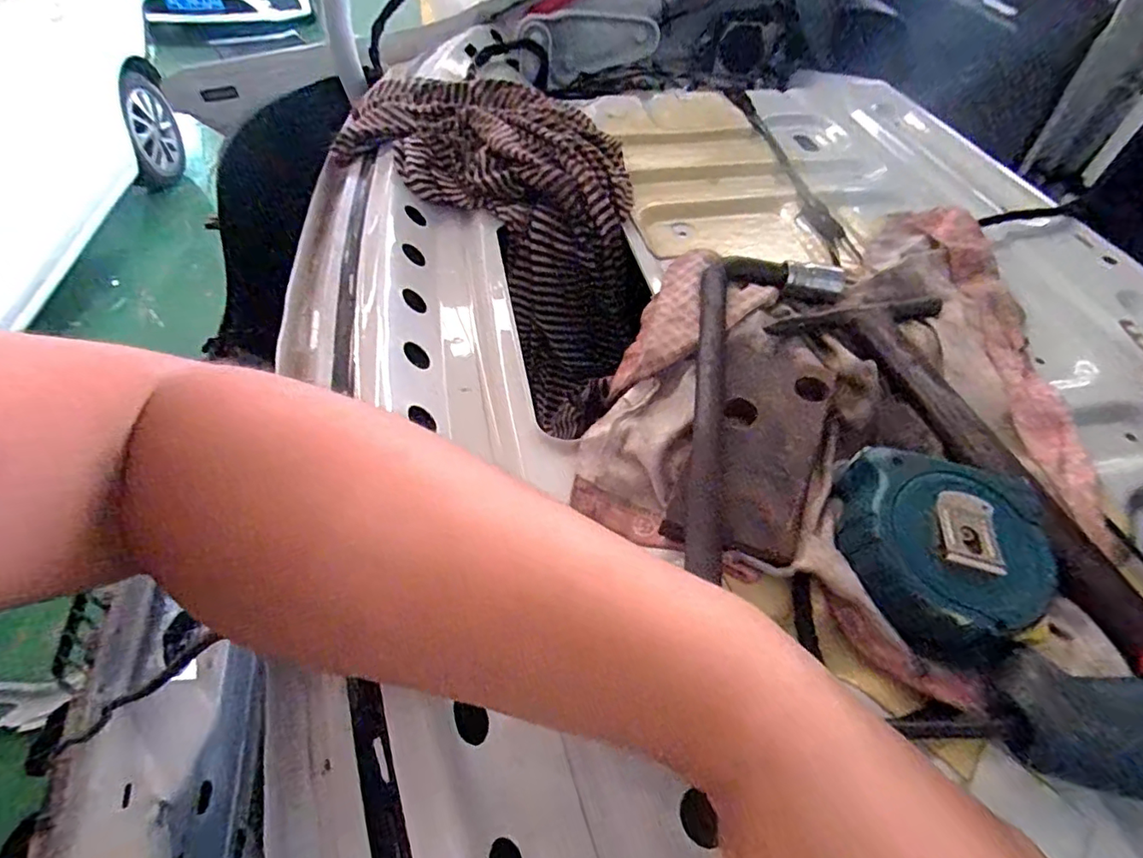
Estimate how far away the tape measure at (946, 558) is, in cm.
23.5
